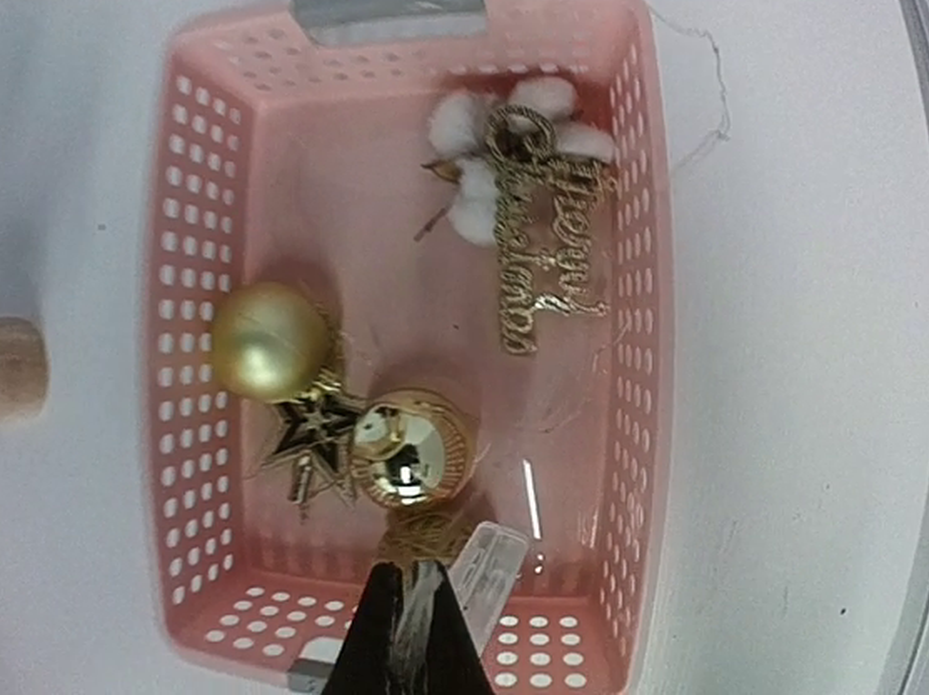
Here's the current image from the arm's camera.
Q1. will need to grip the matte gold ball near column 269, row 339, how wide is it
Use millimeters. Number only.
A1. 56

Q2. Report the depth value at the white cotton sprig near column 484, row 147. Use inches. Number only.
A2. 10.2

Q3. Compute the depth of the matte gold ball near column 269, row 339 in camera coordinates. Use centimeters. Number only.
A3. 24.9

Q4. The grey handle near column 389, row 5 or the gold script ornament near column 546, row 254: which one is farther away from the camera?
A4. gold script ornament

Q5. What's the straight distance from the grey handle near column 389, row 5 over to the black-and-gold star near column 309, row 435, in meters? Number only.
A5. 0.207

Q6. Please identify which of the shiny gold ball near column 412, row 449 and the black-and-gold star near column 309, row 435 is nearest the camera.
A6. shiny gold ball

